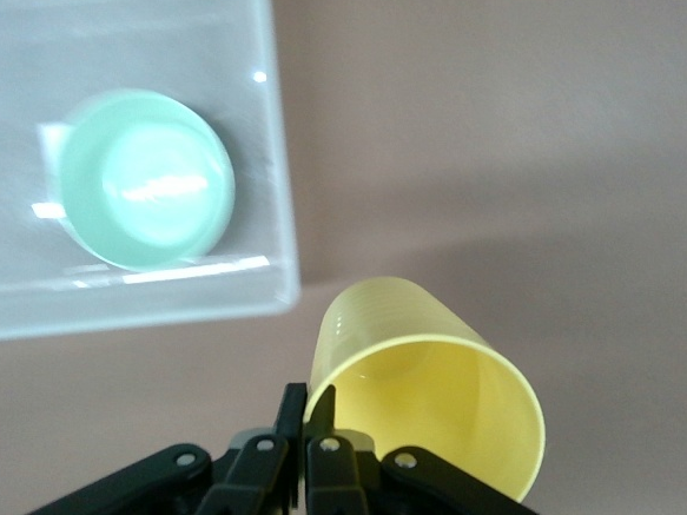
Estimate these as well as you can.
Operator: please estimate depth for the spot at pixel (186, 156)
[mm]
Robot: 347 mm
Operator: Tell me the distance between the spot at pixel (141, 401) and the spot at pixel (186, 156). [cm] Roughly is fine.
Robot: 20 cm
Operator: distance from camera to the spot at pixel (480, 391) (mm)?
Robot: 188 mm
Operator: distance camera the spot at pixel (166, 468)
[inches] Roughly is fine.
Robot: 4 in
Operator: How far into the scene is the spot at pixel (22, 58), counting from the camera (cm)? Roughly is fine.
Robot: 33 cm
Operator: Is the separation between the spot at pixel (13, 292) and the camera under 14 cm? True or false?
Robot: false
